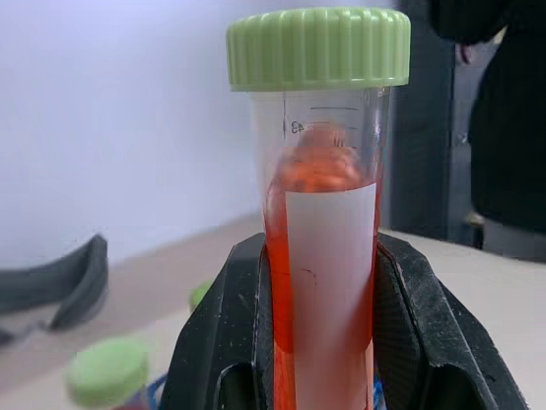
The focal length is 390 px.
* **nearer the camera, the spot at pixel x=137, y=375 or the spot at pixel x=260, y=108:** the spot at pixel x=260, y=108
* **the spot at pixel x=482, y=388 range from camera:** 5.3 cm
* **the spot at pixel x=267, y=226 camera distance:** 8.3 cm
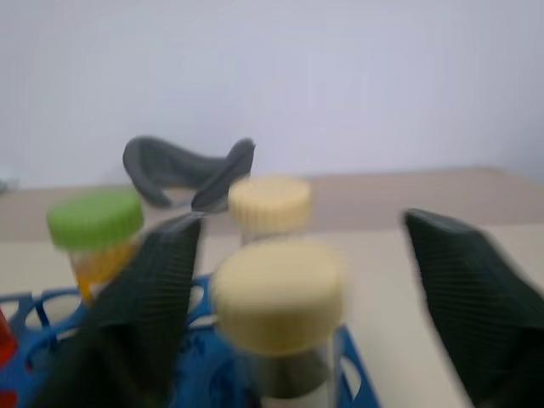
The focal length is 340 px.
* **nearer the camera, the spot at pixel x=178, y=165 or the spot at pixel x=159, y=259:** the spot at pixel x=159, y=259
* **the spot at pixel x=137, y=289 range from camera:** 6.2 cm
* **the spot at pixel x=198, y=246 camera distance:** 9.1 cm
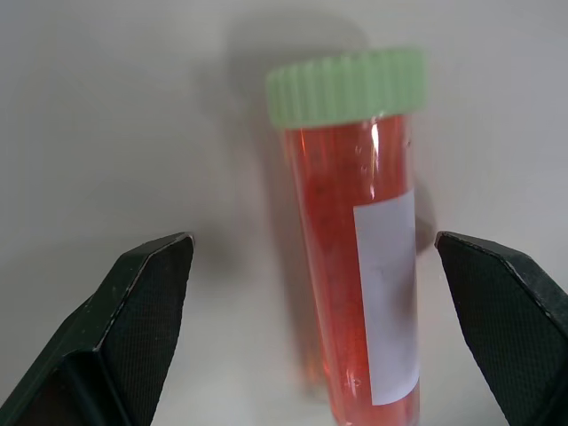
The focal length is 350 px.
* **the spot at pixel x=272, y=106 range from camera:** 7.8 cm
* **the spot at pixel x=258, y=51 camera distance:** 8.8 cm
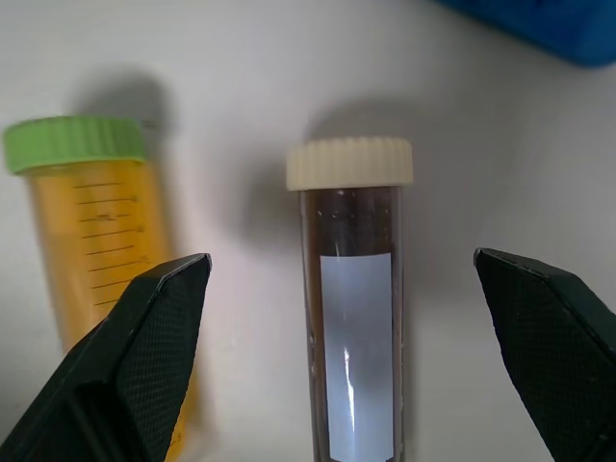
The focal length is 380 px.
* **the spot at pixel x=578, y=296 range from camera:** 6.8 cm
* **the spot at pixel x=317, y=412 camera distance:** 11.1 cm
